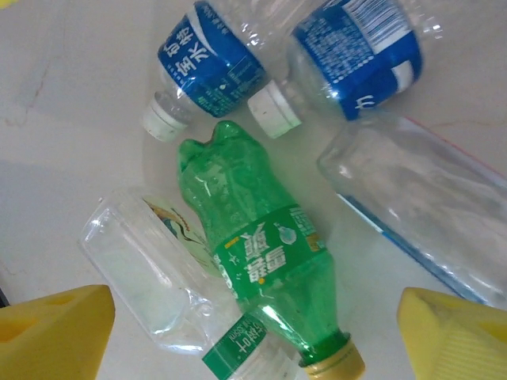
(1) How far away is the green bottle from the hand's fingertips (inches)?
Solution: Around 2.5 in, I'd say.
